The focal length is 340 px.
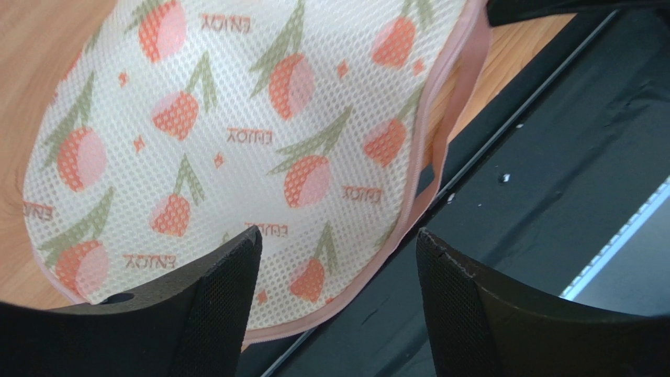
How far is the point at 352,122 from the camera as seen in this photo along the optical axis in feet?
0.561

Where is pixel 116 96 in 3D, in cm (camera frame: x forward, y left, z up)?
(15.9, 10.5, 4.5)

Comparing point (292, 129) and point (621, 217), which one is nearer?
point (292, 129)

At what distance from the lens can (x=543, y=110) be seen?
24.3 centimetres

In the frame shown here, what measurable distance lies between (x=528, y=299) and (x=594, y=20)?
10.49 inches

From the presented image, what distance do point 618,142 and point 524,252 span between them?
11.0cm

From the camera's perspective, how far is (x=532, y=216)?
9.71 inches

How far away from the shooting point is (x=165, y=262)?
172mm

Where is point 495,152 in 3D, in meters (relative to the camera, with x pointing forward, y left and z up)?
(0.240, -0.111, 0.028)

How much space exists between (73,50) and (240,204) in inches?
5.43

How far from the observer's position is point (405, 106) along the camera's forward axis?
0.540ft

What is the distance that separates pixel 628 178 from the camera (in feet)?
0.839

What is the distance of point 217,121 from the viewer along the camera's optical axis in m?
0.167

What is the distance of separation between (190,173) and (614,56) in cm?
30.2

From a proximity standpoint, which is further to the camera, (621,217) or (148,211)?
(621,217)

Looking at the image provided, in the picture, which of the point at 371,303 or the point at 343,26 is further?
the point at 371,303

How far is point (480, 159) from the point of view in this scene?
241mm

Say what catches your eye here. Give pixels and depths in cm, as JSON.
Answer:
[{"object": "black base rail", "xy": [550, 157], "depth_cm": 24.6}, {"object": "pink edging", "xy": [439, 152], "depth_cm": 23.5}]
